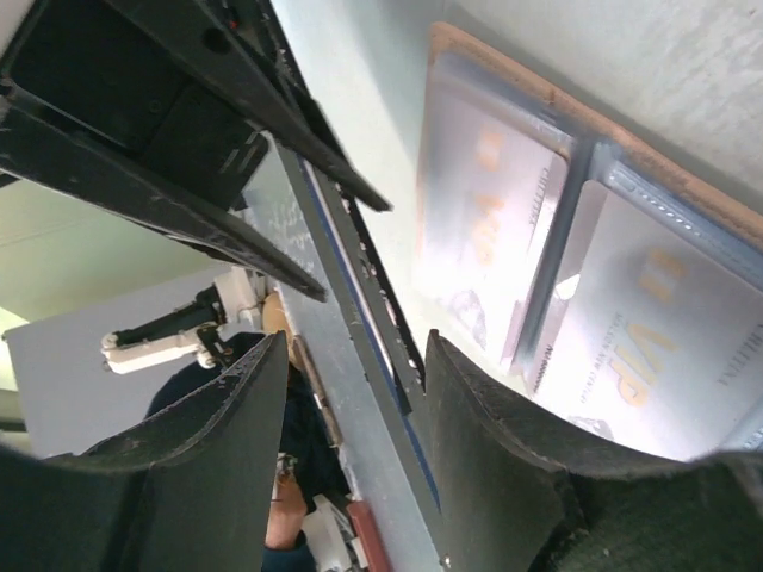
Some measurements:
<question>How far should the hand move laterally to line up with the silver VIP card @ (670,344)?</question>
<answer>7.1 centimeters right</answer>
